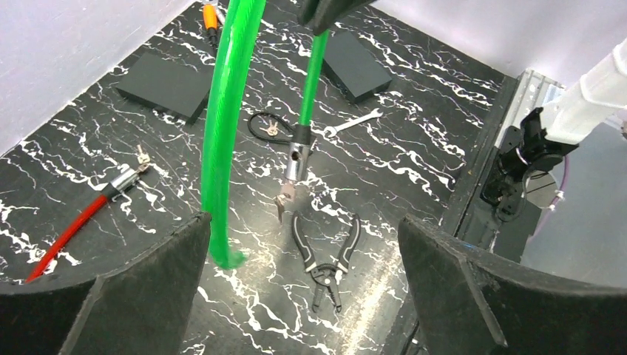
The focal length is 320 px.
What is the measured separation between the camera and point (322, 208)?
1.868 ft

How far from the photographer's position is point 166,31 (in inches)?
27.39

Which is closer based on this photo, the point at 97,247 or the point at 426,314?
the point at 426,314

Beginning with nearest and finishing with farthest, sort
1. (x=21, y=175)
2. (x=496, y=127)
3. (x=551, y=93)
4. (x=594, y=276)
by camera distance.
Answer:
(x=21, y=175) < (x=594, y=276) < (x=496, y=127) < (x=551, y=93)

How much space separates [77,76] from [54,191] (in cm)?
22.0

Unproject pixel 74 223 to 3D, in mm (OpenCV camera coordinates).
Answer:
(-373, 69, 504)

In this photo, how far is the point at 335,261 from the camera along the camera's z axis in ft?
1.754

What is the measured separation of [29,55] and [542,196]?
946mm

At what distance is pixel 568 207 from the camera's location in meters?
0.625

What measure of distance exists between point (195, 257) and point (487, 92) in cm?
78.8

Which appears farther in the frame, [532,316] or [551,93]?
[551,93]

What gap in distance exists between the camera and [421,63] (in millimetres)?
738

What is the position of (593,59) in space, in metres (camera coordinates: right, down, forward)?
(0.612, -0.259, 0.677)

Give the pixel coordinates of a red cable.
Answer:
[74,230]

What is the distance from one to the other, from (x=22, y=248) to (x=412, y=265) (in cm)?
60.8

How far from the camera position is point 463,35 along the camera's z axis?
765 millimetres

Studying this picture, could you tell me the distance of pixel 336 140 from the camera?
62.9 centimetres

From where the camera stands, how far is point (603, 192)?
25.54 inches
